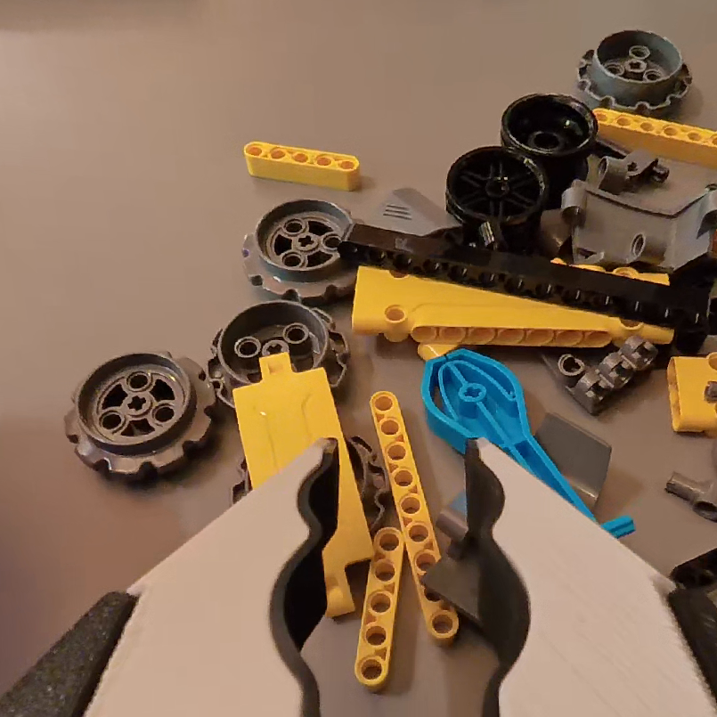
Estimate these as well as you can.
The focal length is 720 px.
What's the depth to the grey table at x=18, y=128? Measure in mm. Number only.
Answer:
295
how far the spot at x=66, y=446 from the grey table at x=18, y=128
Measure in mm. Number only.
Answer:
143
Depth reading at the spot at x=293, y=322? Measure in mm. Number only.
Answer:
219
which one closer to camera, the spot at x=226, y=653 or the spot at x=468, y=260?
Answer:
spot at x=226, y=653
